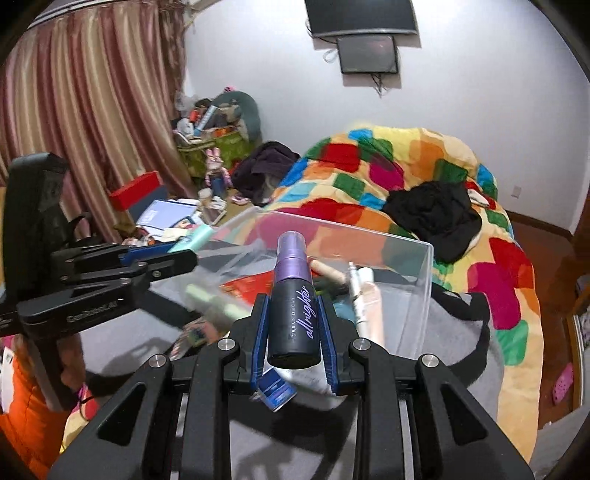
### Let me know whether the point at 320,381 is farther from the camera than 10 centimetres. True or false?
true

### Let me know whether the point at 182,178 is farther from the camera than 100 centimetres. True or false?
true

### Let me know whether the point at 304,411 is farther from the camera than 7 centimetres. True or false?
true

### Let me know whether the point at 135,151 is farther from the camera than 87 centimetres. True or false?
true

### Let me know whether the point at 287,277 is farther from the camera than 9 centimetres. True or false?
true

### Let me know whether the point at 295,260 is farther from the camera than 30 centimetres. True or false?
false

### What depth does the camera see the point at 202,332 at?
21.4 centimetres

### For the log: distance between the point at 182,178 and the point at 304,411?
200.2 centimetres

